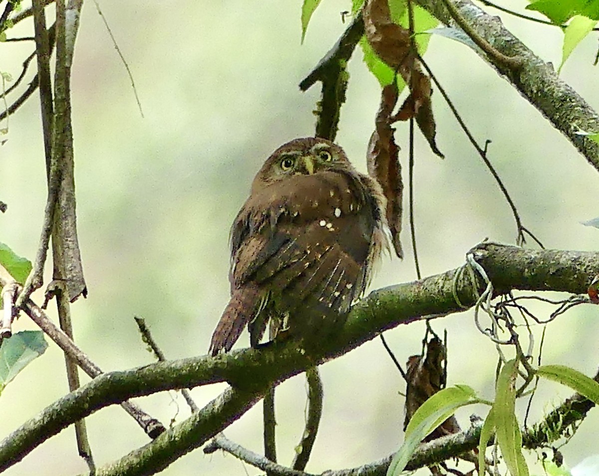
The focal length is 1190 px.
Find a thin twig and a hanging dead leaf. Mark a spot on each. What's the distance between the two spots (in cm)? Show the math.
Thin twig: pixel (482, 156), depth ≈ 69.5 cm
Hanging dead leaf: pixel (388, 163), depth ≈ 71.5 cm
Gap across the image ≈ 5.4 cm
Depth gap = 71.5 - 69.5 = 2.0 cm
Total distance = sqrt(gap across the image^2 + depth gap^2) = sqrt(5.4^2 + 2.0^2) = 5.8 cm
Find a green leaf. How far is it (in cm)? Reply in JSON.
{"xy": [421, 44], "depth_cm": 72.6}
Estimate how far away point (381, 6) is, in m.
0.694
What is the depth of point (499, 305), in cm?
53.4
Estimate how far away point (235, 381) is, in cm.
59.2
